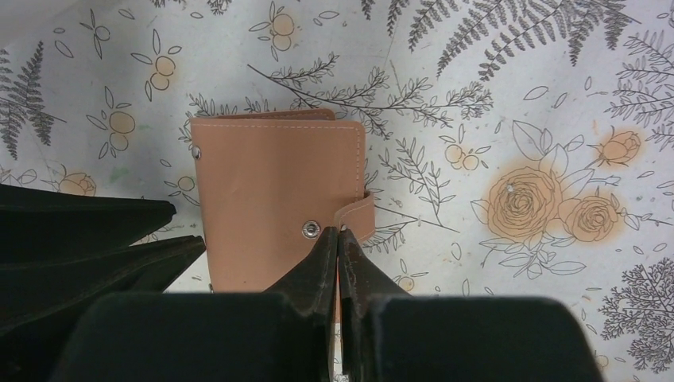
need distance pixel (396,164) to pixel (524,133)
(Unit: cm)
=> 6.8 cm.
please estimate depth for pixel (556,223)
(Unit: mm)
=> 188 mm.
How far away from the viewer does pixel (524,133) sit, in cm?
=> 17.6 cm.
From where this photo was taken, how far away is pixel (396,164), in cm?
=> 17.9 cm.
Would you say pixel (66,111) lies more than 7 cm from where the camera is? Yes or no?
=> Yes.
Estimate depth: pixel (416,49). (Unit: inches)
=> 6.5 in.
